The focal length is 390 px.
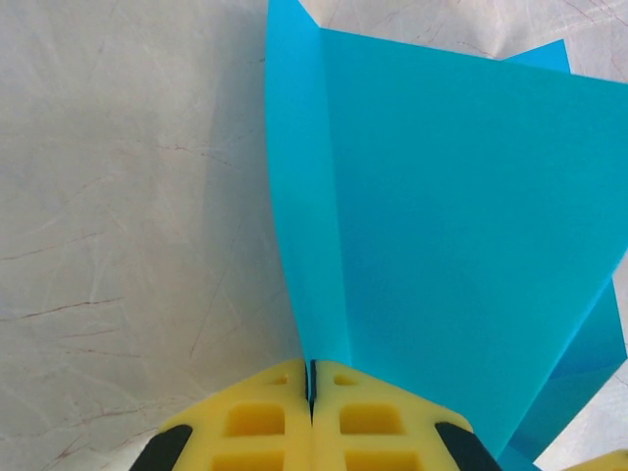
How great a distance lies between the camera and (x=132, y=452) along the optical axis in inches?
3.44

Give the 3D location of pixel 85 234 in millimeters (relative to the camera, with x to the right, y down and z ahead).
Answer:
(-44, -1, 75)

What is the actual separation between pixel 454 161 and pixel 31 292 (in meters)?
0.10

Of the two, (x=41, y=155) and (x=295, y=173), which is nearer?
(x=41, y=155)

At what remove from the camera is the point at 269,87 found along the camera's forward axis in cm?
8.8

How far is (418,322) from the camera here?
10.8cm

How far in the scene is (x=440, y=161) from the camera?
3.93 inches

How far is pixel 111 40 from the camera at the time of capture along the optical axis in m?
0.07

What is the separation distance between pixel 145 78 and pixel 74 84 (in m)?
0.01

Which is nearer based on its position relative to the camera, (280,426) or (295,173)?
(280,426)

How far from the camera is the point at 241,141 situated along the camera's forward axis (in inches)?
3.45

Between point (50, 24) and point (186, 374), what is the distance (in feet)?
0.25

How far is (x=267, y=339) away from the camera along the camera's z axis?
3.92 inches

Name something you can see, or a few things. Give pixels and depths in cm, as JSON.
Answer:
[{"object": "plane", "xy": [442, 216], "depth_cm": 10.2}]

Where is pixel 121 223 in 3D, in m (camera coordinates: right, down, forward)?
(-0.038, -0.003, 0.078)

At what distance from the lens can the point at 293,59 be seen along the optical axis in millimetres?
90

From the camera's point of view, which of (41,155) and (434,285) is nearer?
(41,155)

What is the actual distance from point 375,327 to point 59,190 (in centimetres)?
8.2
